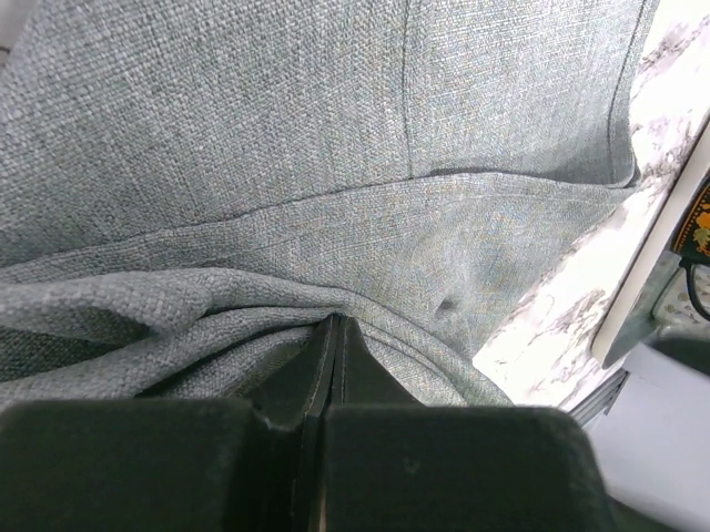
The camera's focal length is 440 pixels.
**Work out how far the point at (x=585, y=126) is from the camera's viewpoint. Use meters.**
0.212 meters

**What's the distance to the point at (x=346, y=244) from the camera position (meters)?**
0.138 meters

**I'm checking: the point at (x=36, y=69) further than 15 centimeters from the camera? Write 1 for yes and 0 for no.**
0

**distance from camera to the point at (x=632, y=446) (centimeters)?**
72.6 centimeters

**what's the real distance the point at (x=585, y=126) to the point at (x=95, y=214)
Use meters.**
0.214 meters

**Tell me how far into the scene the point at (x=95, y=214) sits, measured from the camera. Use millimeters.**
90 millimeters

